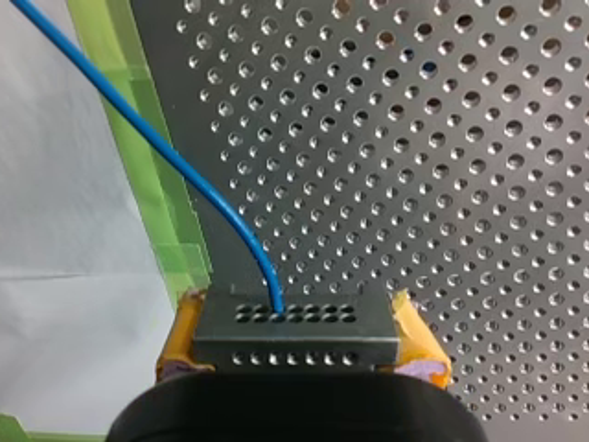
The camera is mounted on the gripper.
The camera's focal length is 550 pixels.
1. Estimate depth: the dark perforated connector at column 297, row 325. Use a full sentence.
The distance between the lens and the dark perforated connector at column 297, row 325 is 11.2 centimeters.
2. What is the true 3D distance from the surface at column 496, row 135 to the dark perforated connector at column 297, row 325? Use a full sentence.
Measured in 3D, the distance from the surface at column 496, row 135 to the dark perforated connector at column 297, row 325 is 24.0 centimeters.
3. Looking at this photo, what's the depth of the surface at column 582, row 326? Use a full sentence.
In camera coordinates, the surface at column 582, row 326 has a depth of 36.7 centimeters.
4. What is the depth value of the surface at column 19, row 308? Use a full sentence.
Seen from the camera, the surface at column 19, row 308 lies at a depth of 50.5 centimeters.
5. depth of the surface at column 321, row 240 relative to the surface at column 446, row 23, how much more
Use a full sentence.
The additional distance from the camera to the surface at column 321, row 240, beyond the surface at column 446, row 23, is 8.8 centimeters.
